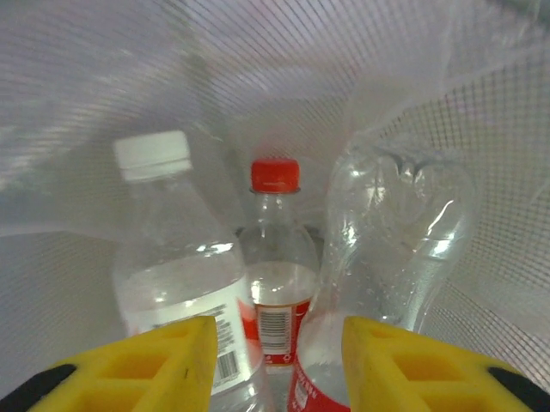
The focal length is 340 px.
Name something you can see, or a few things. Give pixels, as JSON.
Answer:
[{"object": "white-capped bottle", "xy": [176, 275]}]

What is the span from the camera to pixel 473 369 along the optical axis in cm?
6.2

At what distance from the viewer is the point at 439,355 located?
67 millimetres

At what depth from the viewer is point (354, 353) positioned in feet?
0.262

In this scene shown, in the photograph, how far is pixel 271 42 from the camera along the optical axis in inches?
5.12

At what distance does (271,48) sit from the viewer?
0.133 metres

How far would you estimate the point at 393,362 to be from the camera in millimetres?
66

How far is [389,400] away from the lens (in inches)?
2.34

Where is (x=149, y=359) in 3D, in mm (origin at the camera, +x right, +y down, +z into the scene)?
(-26, 32, 70)

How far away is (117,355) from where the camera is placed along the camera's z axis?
0.224 ft

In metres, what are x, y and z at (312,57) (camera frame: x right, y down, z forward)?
(0.015, -0.060, 0.135)

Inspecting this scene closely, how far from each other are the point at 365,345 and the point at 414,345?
0.010 meters
